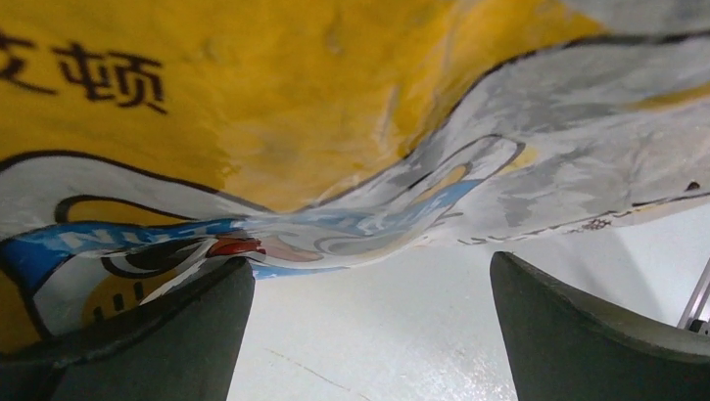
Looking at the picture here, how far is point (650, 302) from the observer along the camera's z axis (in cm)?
43.0

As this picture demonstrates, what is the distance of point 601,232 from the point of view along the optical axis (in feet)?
1.301

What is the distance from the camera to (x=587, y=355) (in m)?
0.080

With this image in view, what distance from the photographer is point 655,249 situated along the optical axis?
436 millimetres

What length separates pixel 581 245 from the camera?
1.257 ft

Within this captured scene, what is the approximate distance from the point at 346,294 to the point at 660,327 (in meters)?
0.215

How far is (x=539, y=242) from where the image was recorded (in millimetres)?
360

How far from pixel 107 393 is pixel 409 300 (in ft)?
0.812

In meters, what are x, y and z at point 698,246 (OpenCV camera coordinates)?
(0.406, 0.055, 0.473)

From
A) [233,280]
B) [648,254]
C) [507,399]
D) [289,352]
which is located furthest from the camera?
[648,254]

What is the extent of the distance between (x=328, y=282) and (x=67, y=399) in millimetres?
216

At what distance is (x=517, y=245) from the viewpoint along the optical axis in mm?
349

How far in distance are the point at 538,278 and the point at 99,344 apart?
10.1cm

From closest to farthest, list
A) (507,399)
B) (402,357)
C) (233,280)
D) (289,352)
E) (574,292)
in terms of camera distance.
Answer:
(574,292) → (233,280) → (289,352) → (402,357) → (507,399)

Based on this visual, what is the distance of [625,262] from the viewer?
1.351 ft

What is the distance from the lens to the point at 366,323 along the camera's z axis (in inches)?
11.28

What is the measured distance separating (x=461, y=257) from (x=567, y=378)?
0.781ft

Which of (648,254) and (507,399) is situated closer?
(507,399)

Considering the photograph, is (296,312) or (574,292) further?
(296,312)

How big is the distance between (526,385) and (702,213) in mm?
521

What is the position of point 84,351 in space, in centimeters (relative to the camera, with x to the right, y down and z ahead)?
(-4.3, 2.4, 6.8)

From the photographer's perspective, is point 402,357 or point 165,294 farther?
point 402,357

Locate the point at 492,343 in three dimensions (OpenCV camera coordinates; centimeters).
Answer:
(11.2, 11.7, 33.4)
